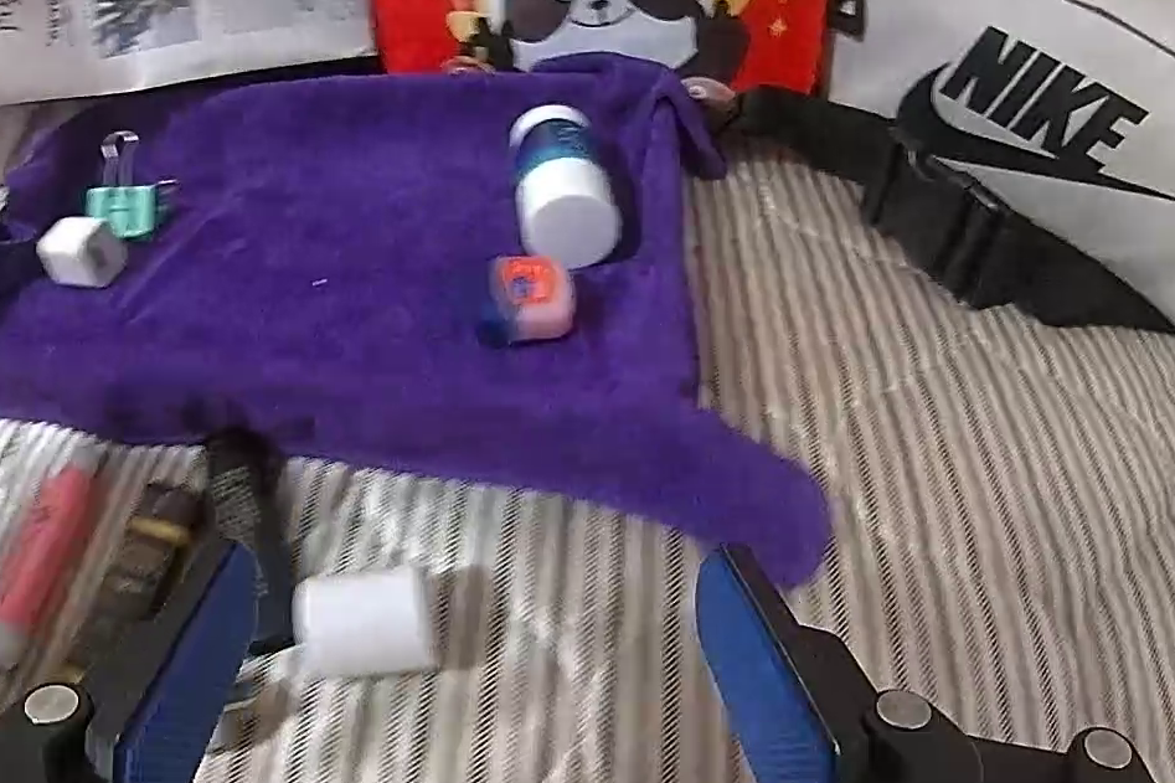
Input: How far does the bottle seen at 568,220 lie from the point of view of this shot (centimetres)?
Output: Looks like 28.1 cm.
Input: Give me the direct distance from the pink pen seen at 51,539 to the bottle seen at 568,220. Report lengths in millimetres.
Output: That's roughly 217 mm.
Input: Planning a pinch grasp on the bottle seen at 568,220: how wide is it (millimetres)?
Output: 35 mm or so.
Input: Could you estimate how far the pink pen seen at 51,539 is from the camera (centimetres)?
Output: It's 22.1 cm away.
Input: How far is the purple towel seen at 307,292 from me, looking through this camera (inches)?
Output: Approximately 12.0 in.
